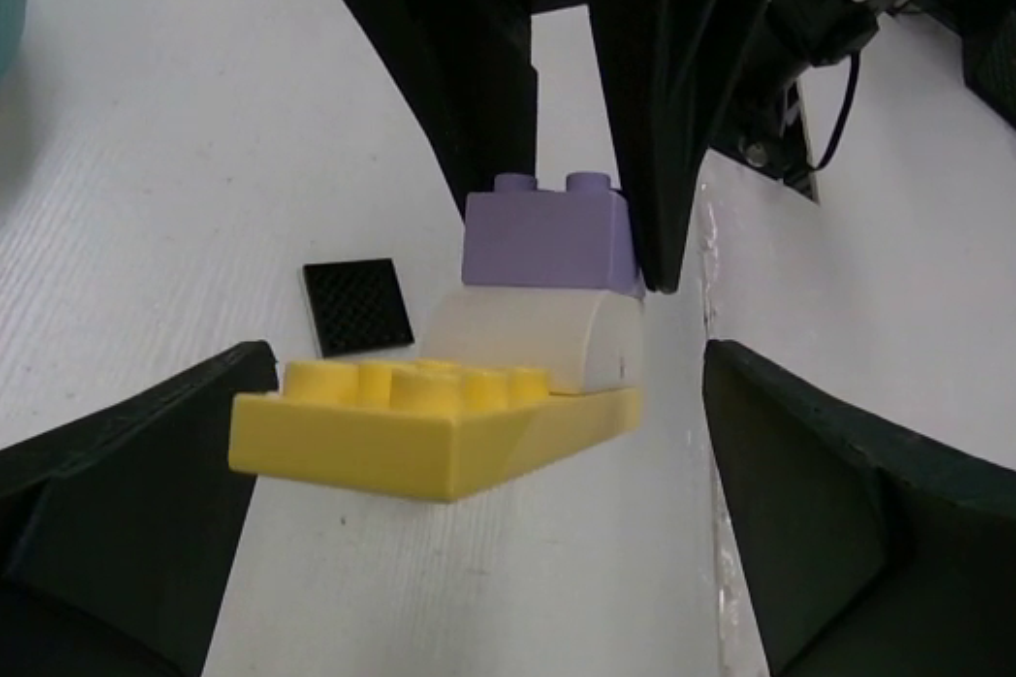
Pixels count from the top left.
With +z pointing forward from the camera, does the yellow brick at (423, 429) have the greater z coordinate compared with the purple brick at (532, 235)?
no
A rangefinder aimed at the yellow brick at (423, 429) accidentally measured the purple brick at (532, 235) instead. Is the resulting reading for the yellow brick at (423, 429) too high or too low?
too high
